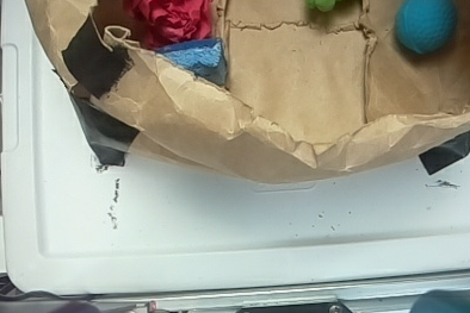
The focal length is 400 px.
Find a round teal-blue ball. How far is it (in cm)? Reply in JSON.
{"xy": [426, 17], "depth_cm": 25.6}
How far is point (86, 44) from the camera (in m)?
0.167
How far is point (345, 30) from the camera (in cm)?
29.0
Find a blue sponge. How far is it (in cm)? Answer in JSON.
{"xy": [201, 57], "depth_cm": 24.7}
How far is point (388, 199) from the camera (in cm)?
27.9
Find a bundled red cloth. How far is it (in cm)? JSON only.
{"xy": [174, 7], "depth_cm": 25.3}
